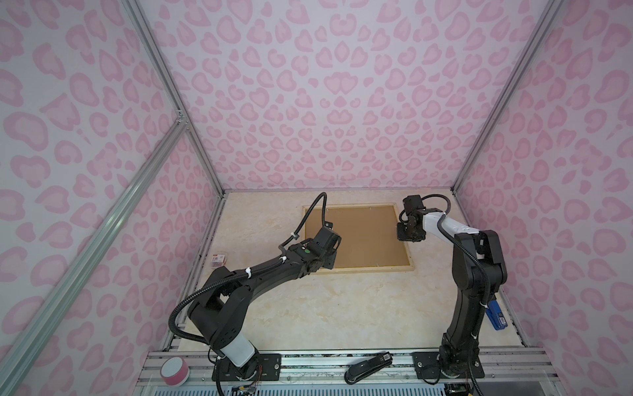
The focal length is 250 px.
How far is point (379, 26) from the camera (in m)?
0.762
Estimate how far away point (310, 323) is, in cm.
83.8
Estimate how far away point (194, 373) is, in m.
0.743
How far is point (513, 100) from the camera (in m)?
0.881
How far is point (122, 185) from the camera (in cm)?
68.7
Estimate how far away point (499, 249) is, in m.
0.552
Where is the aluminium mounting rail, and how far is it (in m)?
(519, 368), 0.747 m
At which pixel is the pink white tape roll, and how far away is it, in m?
(175, 371), 0.692 m
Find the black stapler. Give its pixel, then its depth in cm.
(359, 370), 69.2 cm
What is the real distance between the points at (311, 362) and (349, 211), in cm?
61.3
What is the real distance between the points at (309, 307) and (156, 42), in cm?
98.9
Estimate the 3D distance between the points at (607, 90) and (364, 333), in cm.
92.5
